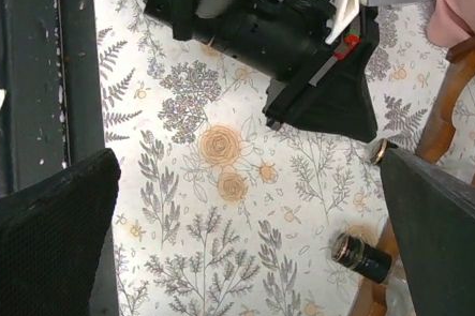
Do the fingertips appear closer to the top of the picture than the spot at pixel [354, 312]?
Yes.
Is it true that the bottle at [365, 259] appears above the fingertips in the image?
No.
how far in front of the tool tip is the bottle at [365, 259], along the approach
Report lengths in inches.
Roughly 3 inches.
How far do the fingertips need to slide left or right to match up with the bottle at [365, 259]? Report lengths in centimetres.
10 centimetres to the right, approximately.
